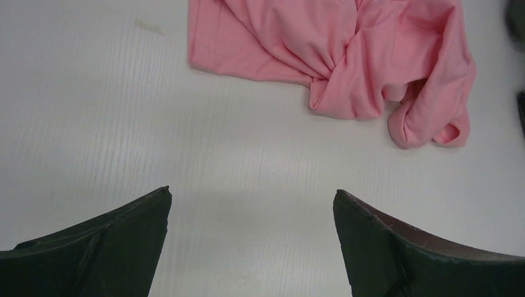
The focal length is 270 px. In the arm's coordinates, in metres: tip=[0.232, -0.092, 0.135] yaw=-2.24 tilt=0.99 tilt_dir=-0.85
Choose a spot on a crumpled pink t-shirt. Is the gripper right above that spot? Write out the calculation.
Crumpled pink t-shirt: at (334, 55)
Going straight down, the gripper lands at: (223, 189)
Error right in the image: about 0.105 m
Error up in the image: about 0.139 m
Image right, in the arm's axes = (cos(yaw), sin(yaw)) = (cos(-2.24), sin(-2.24)) = (-0.620, -0.784)
Image up, in the arm's axes = (-sin(yaw), cos(yaw)) = (0.784, -0.620)
Move = error right * image right + error up * image up = 0.105 * (-0.620, -0.784) + 0.139 * (0.784, -0.620) = (0.044, -0.169) m
Target = tip + move = (0.232, -0.092) + (0.044, -0.169) = (0.276, -0.261) m
Length of the move = sqrt(0.044^2 + (-0.169)^2) = 0.175 m
Lined up (within 0.02 m)? 0.175 >= 0.02, so no
